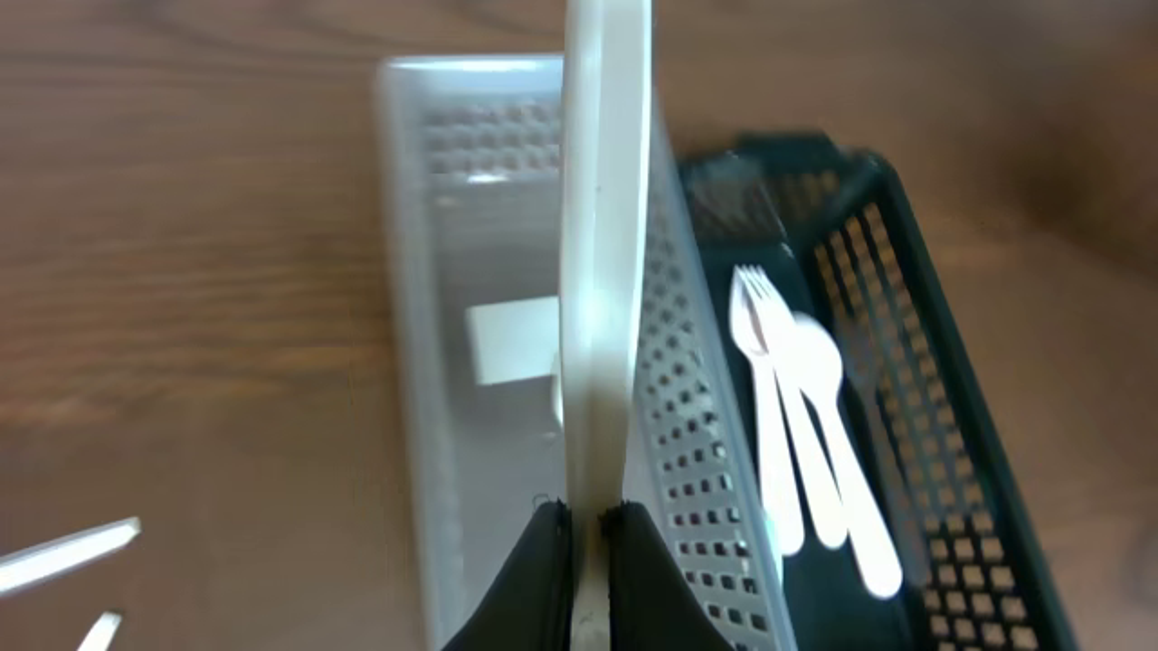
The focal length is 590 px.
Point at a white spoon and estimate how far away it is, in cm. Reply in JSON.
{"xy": [818, 369], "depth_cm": 33.9}
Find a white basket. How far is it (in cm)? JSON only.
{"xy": [467, 107], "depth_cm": 29.8}
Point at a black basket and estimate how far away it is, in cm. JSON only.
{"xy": [851, 272], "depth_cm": 33.3}
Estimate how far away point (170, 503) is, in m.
0.271
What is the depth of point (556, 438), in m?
0.312
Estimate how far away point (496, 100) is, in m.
0.299
